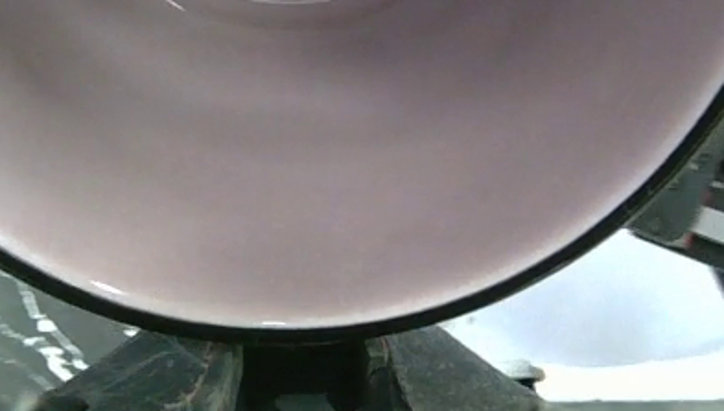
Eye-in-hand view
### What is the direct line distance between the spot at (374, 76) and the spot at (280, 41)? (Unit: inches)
0.7

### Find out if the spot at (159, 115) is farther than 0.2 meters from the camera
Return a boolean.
false

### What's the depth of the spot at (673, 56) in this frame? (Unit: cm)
8.8

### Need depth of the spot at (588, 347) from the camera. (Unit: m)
0.545

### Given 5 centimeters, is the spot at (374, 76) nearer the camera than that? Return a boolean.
false

